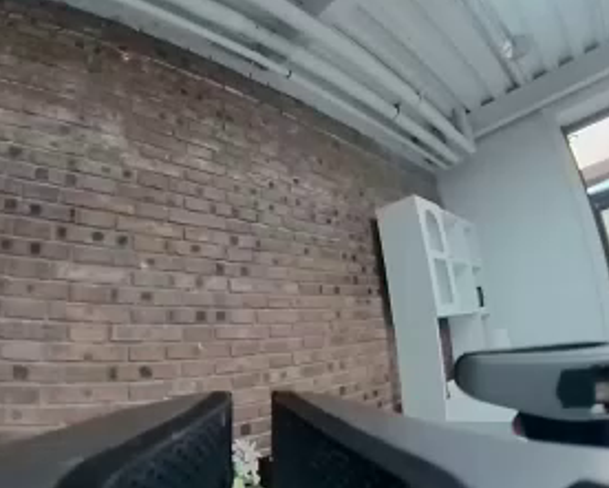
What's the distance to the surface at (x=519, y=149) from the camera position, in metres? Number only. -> 2.36
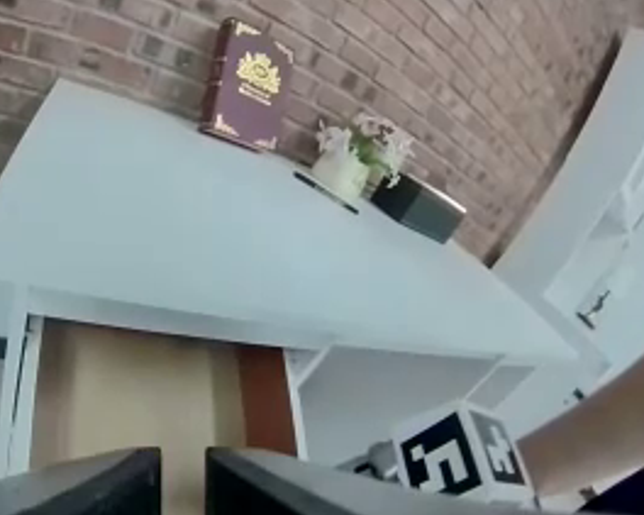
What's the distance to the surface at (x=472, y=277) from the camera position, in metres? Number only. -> 0.87
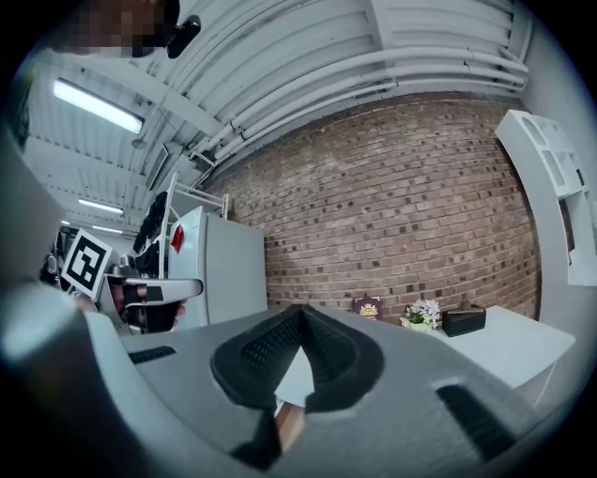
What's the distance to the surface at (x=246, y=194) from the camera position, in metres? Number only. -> 1.40
